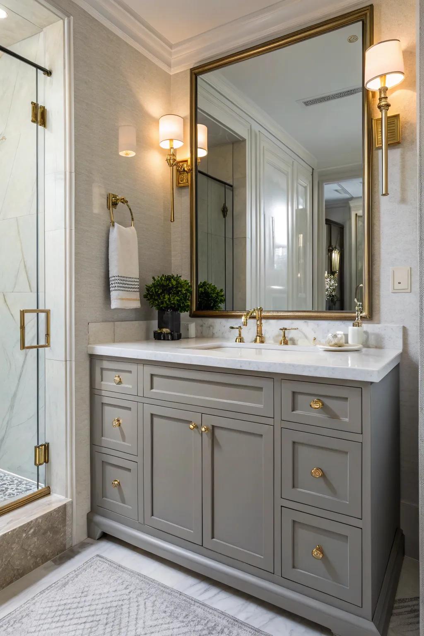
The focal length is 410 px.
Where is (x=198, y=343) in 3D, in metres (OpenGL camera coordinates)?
(-0.06, -0.13, -2.01)

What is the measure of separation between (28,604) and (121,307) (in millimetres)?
1226

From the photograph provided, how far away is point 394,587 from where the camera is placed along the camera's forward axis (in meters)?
1.50

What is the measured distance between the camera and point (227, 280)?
2254 millimetres

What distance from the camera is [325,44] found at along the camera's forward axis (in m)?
1.93

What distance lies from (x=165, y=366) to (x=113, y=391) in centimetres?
33

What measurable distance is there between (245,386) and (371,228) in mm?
951

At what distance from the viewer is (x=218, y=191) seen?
7.46 ft

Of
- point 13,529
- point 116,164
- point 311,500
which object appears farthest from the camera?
point 116,164

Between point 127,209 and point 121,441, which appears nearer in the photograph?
point 121,441

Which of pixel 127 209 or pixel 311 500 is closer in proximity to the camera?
pixel 311 500

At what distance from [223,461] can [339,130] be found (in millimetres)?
1545

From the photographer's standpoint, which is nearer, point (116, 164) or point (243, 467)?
point (243, 467)

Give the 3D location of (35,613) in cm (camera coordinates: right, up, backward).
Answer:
(-62, -103, -143)

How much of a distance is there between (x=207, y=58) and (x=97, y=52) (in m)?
0.66

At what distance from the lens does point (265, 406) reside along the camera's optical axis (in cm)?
142

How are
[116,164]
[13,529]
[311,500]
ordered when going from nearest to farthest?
[311,500] < [13,529] < [116,164]

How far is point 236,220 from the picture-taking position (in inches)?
87.0

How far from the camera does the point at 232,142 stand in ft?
7.27

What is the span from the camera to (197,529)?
5.21 feet

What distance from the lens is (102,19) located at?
1981 millimetres

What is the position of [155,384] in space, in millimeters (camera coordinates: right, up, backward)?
(-233, -276, -1704)

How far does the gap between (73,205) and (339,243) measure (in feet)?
4.01
